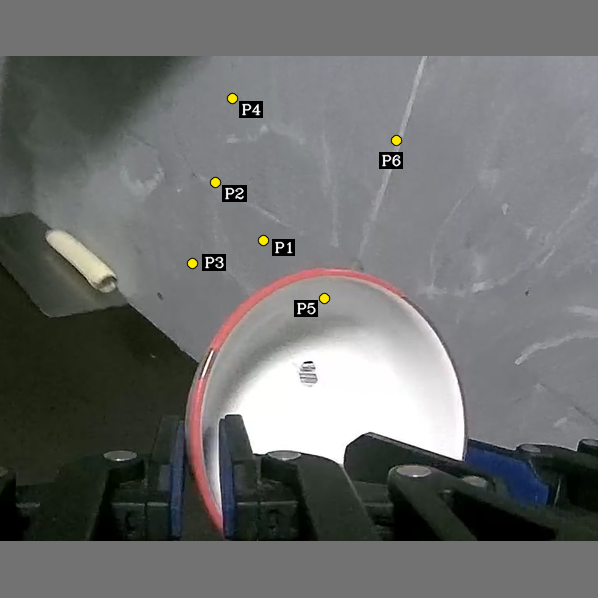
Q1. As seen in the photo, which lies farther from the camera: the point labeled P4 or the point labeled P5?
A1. The point labeled P4

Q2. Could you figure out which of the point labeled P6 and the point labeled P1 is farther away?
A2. The point labeled P1

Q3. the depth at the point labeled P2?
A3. 15.8 in

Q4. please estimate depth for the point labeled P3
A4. 17.2 in

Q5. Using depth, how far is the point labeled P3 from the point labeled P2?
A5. 2.7 in

